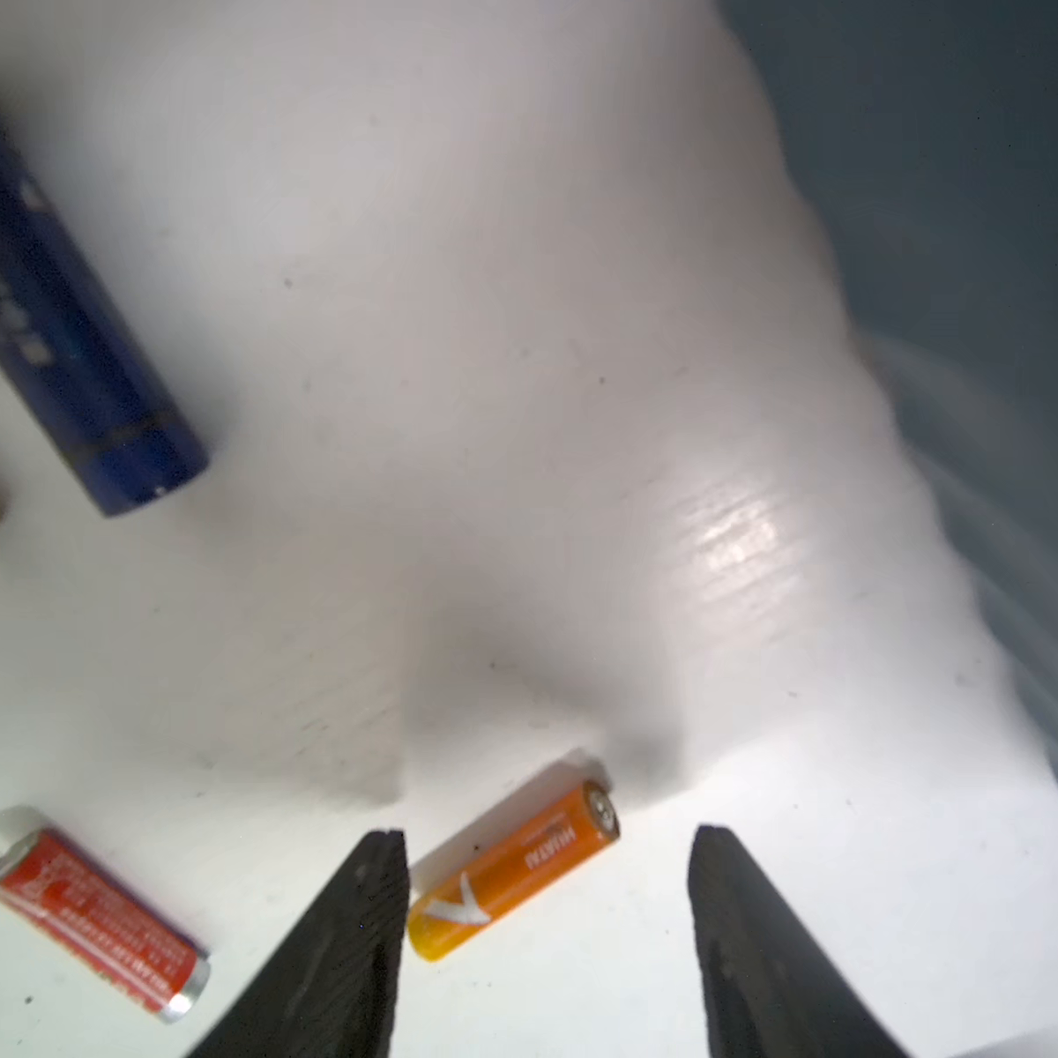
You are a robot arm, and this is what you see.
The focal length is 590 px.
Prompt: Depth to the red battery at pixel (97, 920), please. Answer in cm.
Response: 10.5cm

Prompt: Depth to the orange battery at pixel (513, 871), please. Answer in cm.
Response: 10.3cm

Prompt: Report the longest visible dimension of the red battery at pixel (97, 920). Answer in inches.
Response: 1.7in

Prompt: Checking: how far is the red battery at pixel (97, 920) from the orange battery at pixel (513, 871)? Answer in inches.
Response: 2.9in

